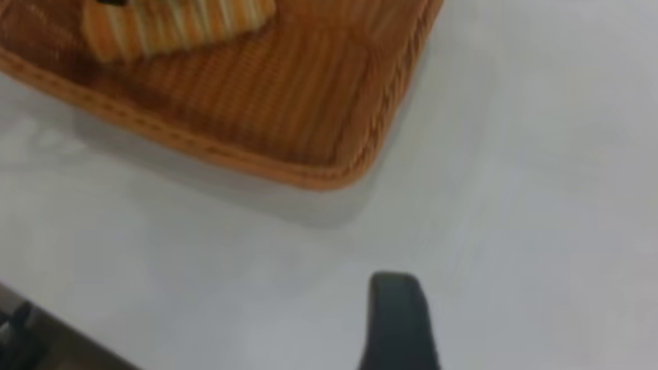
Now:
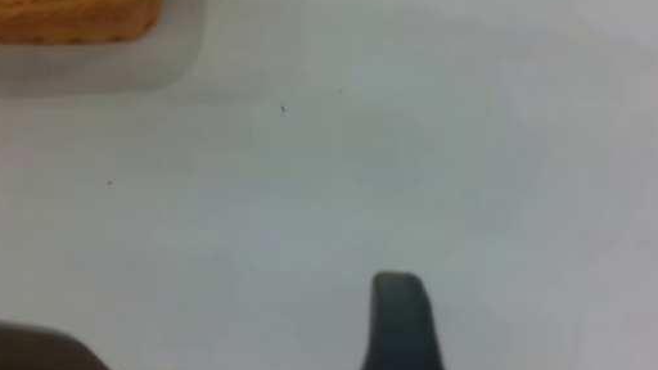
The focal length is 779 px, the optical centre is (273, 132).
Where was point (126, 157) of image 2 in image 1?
[280, 279]
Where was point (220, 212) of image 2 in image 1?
[336, 354]
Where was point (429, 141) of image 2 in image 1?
[523, 361]
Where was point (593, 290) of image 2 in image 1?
out of view
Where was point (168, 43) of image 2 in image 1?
[342, 194]
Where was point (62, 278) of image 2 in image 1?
[204, 359]
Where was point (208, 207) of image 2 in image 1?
[329, 346]
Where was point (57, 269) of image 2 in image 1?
[203, 350]
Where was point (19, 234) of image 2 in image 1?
[184, 311]
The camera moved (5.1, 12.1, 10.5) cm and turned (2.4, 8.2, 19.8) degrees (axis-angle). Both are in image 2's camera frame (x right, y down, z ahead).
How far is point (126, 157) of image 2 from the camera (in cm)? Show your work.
Same point in image 1: (280, 279)
Lens distortion: small
With the camera's turn undone = (280, 279) rotated by (-2.4, -8.2, -19.8) degrees = (226, 321)
Shift in y = 321 − 157 = 164 px
Pixels from centre = 321 − 132 = 189 px
Depth = (focal length × move down − pixels from centre × move ahead) ÷ shift = (779 × 12.1 − 189 × 10.5) ÷ 164 = (9425.9 − 1984.5) ÷ 164 = 7441.4 ÷ 164 = 45.4 cm
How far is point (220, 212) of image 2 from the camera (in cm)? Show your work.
Same point in image 1: (336, 354)
Lens distortion: small
With the camera's turn undone = (336, 354) rotated by (-2.4, -8.2, -19.8) degrees = (304, 371)
Shift in y = 371 − 212 = 159 px
Pixels from centre = 371 − 132 = 239 px
Depth = (focal length × move down − pixels from centre × move ahead) ÷ shift = (779 × 12.1 − 239 × 10.5) ÷ 159 = (9425.9 − 2509.5) ÷ 159 = 6916.4 ÷ 159 = 43.5 cm
